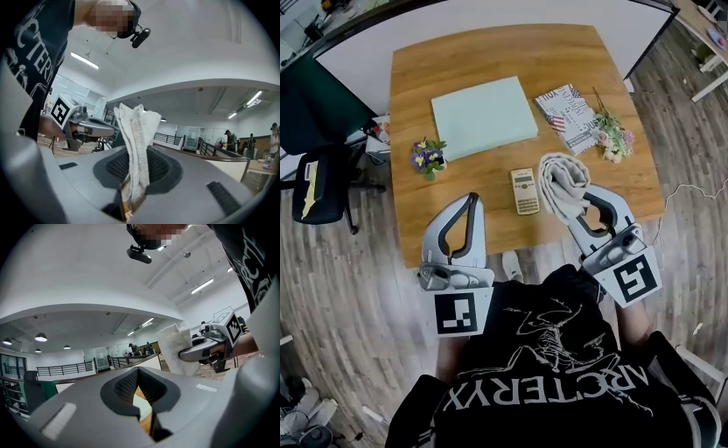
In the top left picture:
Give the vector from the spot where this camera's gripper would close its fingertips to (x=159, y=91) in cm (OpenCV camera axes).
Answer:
(45.8, -52.4, 137.0)

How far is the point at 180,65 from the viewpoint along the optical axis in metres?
1.12

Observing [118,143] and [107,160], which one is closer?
[107,160]

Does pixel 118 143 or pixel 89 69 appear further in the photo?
pixel 89 69

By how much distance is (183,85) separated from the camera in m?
1.08

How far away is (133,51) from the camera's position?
1.87 metres

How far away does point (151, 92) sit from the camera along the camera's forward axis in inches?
64.09

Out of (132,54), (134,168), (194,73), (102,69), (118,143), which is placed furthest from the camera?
(102,69)

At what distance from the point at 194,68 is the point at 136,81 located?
154.0 centimetres

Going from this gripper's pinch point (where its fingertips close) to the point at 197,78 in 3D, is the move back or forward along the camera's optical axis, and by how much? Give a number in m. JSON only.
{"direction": "forward", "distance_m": 0.732}

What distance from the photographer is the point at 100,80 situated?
276.3cm

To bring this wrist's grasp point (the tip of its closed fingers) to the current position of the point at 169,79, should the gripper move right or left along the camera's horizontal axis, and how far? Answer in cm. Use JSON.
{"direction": "right", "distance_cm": 61.1}

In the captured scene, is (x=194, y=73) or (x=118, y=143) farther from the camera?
(x=118, y=143)

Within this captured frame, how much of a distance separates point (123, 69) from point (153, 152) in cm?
343.1

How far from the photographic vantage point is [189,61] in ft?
3.29

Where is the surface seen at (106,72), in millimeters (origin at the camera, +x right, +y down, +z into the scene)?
(-1682, -1949, 2819)

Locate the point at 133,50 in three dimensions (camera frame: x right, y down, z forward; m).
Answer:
(-0.248, -2.169, 1.858)

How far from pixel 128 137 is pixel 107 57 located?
3472mm

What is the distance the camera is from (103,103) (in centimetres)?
307.6

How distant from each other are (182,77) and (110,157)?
4.734ft

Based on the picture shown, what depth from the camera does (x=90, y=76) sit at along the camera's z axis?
240.8 centimetres

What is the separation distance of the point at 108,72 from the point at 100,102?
5.459 ft

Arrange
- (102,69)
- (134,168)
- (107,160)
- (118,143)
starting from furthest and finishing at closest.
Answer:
(102,69)
(118,143)
(134,168)
(107,160)

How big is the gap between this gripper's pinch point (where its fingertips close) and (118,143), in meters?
1.45

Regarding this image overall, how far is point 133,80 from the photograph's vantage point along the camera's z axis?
6.783ft

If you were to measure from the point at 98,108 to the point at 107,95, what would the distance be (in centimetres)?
86.6

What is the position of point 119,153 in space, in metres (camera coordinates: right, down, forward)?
(-0.026, 0.053, 0.073)
